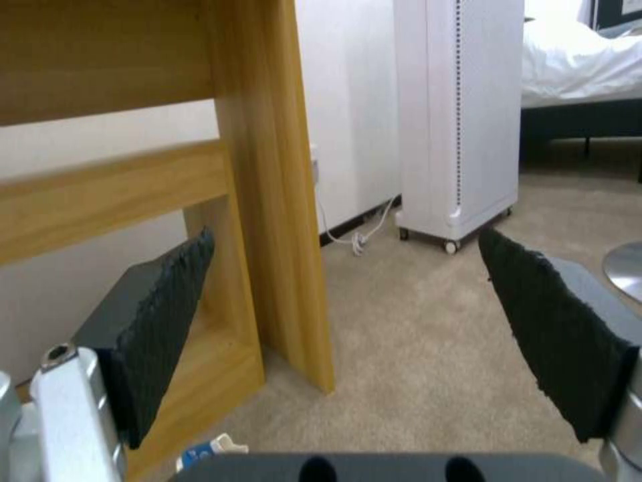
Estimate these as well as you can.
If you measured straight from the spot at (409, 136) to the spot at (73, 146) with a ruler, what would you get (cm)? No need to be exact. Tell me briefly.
Roughly 116 cm.
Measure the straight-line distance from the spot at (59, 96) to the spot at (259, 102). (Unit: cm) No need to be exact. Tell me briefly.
My estimate is 40 cm.
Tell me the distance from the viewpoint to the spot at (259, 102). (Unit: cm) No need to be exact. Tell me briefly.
It's about 72 cm away.
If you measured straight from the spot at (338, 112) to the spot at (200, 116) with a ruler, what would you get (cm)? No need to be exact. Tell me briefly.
69 cm
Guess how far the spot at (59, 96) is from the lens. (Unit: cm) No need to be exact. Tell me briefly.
65 cm.
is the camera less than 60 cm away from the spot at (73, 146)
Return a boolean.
False
